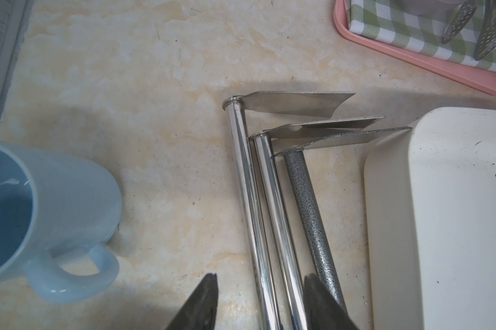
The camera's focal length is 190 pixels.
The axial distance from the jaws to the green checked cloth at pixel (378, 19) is 10.0 in.
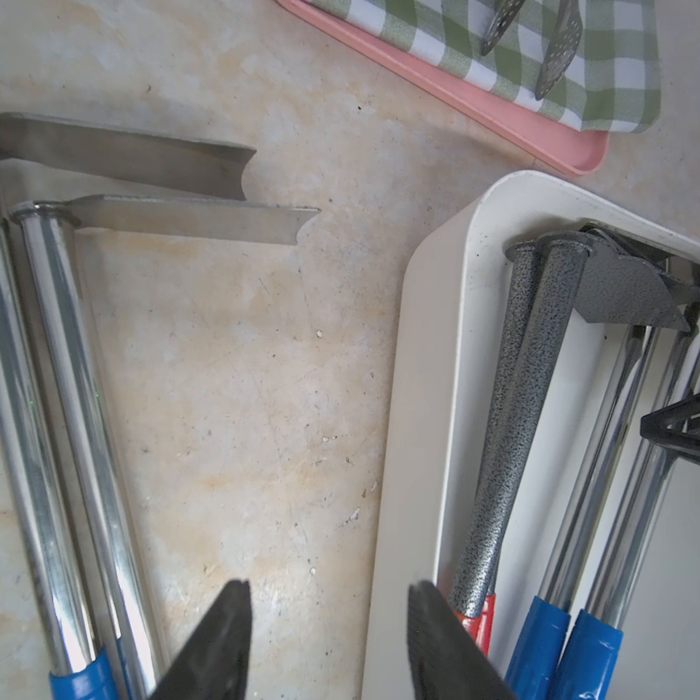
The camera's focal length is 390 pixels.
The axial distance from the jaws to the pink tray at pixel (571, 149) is 11.9 in.
